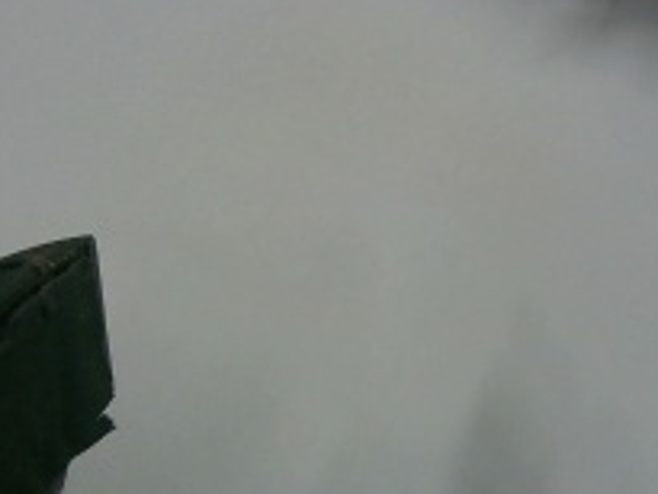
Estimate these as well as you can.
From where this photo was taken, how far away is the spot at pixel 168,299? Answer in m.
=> 0.181 meters
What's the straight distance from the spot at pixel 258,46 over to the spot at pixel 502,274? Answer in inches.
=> 5.0 inches
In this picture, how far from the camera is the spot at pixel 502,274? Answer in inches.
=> 7.9 inches
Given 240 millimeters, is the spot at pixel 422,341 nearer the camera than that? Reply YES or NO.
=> YES
